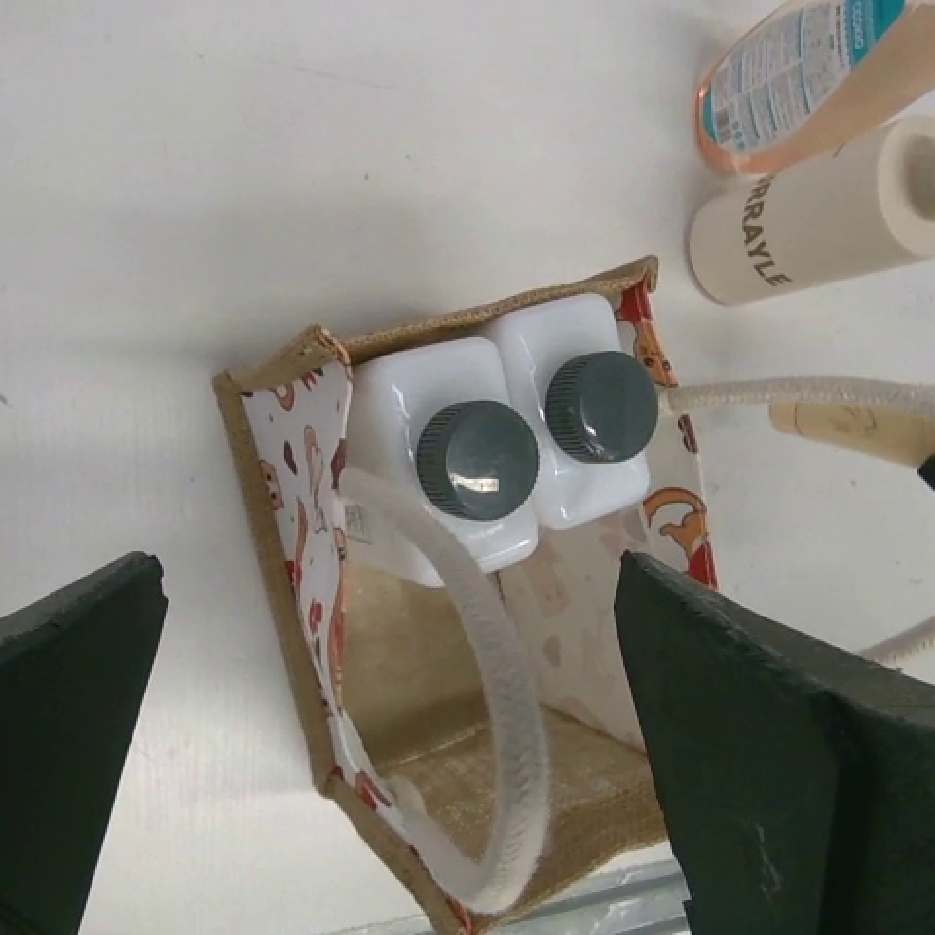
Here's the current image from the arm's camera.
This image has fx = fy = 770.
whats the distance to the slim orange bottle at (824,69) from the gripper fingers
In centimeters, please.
About 40.2 centimeters.
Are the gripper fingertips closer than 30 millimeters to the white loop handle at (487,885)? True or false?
False.
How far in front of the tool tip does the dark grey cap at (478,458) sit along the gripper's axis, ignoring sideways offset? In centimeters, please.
About 6.3 centimeters.
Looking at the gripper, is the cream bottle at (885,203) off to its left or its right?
Right.
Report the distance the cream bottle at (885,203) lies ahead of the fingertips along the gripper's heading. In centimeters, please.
About 24.8 centimeters.
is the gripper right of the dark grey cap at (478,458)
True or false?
False.
